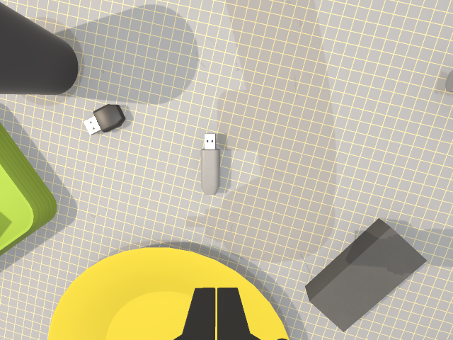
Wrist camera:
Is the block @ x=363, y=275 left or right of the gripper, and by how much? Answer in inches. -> right by 4.3
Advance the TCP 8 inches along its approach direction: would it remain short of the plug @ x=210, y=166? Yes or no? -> No
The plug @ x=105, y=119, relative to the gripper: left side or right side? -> left
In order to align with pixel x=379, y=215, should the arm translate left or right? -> right
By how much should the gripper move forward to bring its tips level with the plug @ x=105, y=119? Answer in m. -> 0.109
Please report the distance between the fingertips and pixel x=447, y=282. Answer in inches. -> 8.2
